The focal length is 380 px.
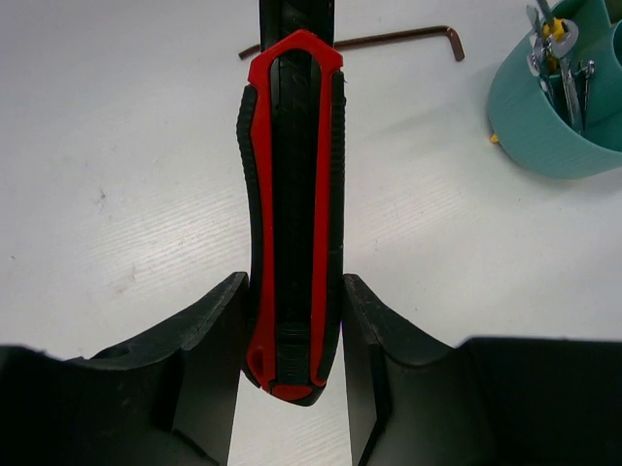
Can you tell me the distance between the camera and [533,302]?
1.200 ft

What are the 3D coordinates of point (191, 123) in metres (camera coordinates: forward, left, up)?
(0.368, 0.112, 0.112)

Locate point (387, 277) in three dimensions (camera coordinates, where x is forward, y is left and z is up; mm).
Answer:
(360, -76, -36)

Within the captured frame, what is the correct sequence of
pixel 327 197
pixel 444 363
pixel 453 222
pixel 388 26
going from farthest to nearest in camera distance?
pixel 388 26, pixel 453 222, pixel 327 197, pixel 444 363

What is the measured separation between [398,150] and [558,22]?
158mm

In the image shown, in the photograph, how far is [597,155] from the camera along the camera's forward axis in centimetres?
30.0

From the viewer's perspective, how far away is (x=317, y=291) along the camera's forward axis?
0.13 m

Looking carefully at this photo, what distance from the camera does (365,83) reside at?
1.265 ft

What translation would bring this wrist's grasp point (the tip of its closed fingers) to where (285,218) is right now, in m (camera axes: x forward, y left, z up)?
(-0.028, 0.002, 0.023)

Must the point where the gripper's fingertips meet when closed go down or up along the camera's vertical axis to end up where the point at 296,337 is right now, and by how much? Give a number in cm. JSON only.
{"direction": "down", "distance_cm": 1.9}

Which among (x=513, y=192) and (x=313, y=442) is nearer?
(x=313, y=442)

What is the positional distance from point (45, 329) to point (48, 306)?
21 millimetres

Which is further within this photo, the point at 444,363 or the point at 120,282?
the point at 120,282

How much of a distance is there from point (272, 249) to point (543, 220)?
0.36 m

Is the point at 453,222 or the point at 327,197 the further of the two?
the point at 453,222

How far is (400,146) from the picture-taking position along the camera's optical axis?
1.243 feet

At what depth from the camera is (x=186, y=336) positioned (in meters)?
0.09

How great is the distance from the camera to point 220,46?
38.1 centimetres

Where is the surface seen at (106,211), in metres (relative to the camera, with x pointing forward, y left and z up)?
(0.352, 0.187, 0.026)

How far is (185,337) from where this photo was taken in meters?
0.09

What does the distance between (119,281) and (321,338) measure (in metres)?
0.31

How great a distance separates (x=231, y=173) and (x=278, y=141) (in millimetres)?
262

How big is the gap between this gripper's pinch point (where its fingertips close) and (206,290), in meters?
0.22

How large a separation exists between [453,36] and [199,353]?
43.5cm

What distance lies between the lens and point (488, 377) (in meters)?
0.03

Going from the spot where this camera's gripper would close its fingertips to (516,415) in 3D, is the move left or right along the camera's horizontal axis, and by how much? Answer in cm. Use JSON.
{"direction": "right", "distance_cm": 2.3}

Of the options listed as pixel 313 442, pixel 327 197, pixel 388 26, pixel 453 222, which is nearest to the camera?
pixel 327 197
